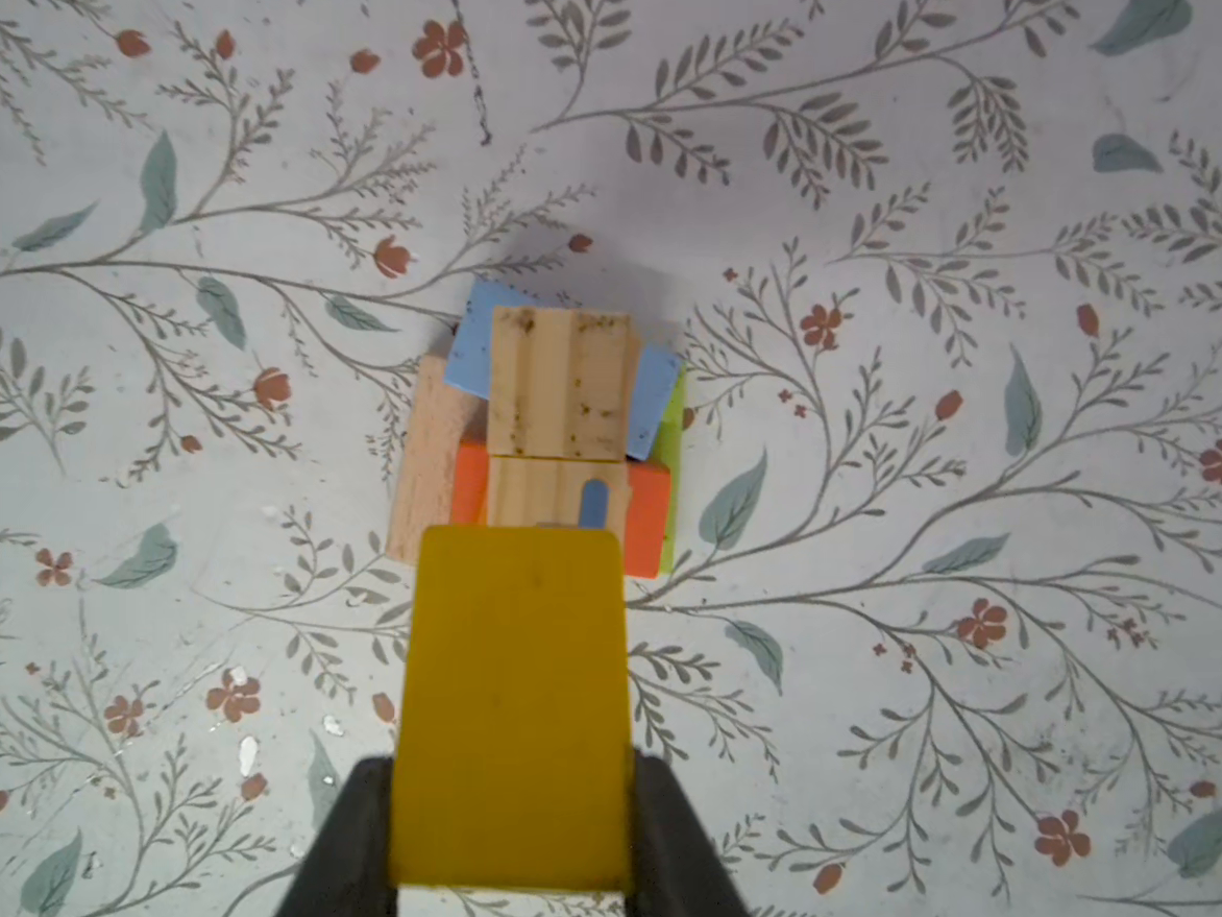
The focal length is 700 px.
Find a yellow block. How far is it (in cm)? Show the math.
Pixel: (515, 696)
Opposite edges: (402, 705), (629, 711)
Size in pixels = √((629 - 402)² + (711 - 705)²) = 227 px
Real size ≈ 2.9 cm
Depth = focal length · real size / size in pixels = 700 · 2.9 / 227 = 8.9 cm
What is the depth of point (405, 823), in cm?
8.2
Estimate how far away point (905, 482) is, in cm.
22.5
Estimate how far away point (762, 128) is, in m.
0.216
